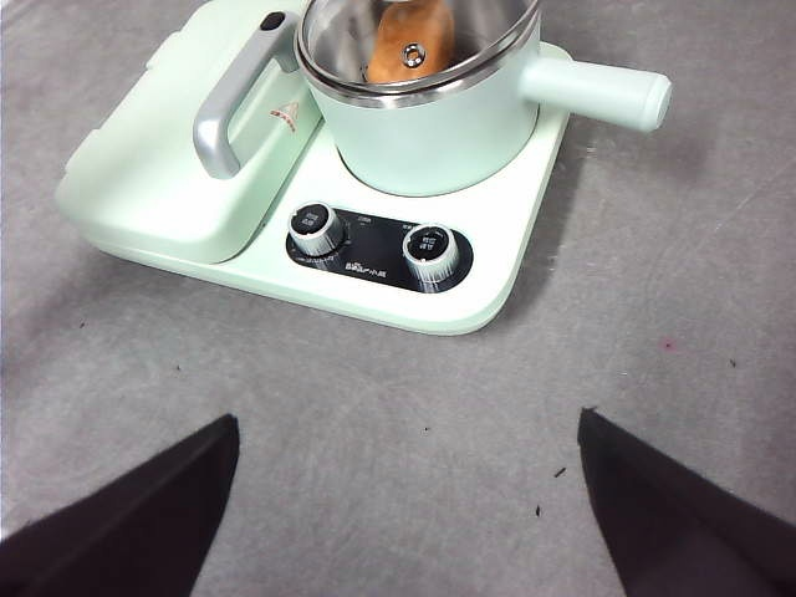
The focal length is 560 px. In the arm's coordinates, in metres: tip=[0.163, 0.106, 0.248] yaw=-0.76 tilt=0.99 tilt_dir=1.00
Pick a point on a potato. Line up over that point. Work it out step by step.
Potato: at (407, 44)
Going straight down, the gripper lands at: (524, 581)
Gap right in the image ≈ -0.025 m
Gap up in the image ≈ 0.283 m
Image right, in the arm's axes = (cos(yaw), sin(yaw)) = (cos(-0.76), sin(-0.76)) = (0.725, -0.689)
Image up, in the arm's axes = (-sin(yaw), cos(yaw)) = (0.689, 0.725)
Move = gap right * image right + gap up * image up = -0.025 * (0.725, -0.689) + 0.283 * (0.689, 0.725) = (0.177, 0.222) m
Target = tip + move = (0.163, 0.106) + (0.177, 0.222) = (0.340, 0.328) m
Distance to move = sqrt(0.177^2 + 0.222^2) = 0.284 m
Lined up already (within 0.02 m)? 0.284 >= 0.02, so no
